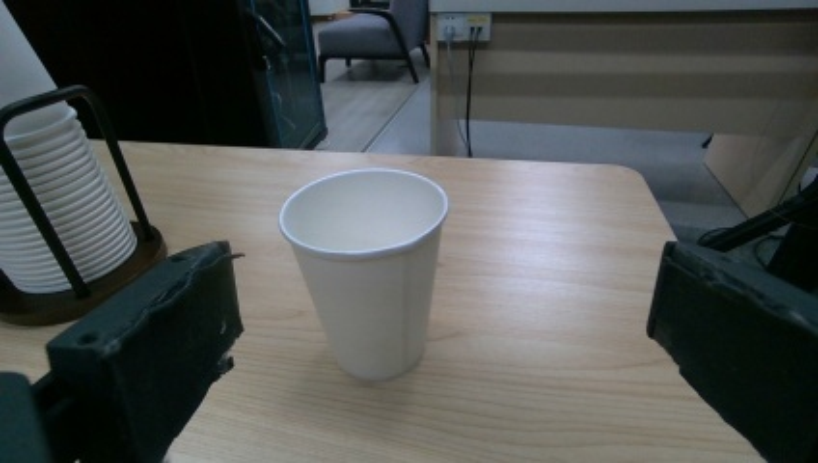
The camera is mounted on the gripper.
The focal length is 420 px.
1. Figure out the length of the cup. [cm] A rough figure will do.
10 centimetres
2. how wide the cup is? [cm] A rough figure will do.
6 centimetres
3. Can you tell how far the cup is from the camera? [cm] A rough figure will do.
17 centimetres
